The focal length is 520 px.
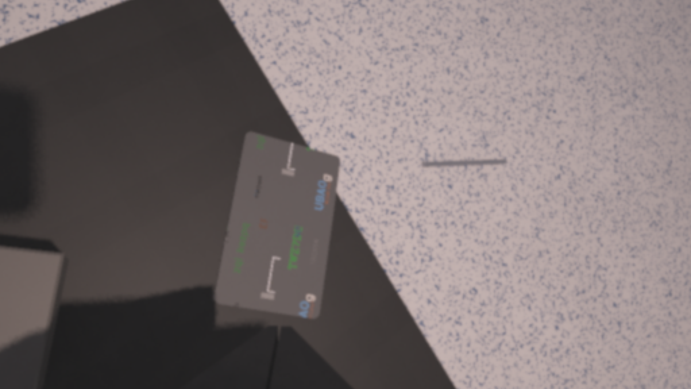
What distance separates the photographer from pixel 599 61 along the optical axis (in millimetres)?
397

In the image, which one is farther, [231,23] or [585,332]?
[585,332]

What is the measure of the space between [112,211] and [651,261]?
14.05 inches

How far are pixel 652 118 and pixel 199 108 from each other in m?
0.35

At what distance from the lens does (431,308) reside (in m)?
0.29

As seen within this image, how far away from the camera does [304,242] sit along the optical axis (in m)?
0.27

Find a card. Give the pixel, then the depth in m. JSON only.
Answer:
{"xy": [278, 228], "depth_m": 0.260}

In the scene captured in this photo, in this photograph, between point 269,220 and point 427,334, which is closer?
point 269,220

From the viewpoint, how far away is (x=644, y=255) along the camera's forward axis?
14.99 inches

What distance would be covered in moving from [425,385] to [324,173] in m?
0.12

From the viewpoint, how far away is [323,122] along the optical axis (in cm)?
28.4

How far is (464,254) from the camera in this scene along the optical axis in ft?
1.02

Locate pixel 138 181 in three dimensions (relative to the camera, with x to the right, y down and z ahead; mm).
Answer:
(-95, -6, 234)

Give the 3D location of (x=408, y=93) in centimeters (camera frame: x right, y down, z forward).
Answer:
(3.7, -6.0, 31.3)

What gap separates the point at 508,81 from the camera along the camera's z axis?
0.35 m

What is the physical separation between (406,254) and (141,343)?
14.5 cm

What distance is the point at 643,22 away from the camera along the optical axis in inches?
16.93
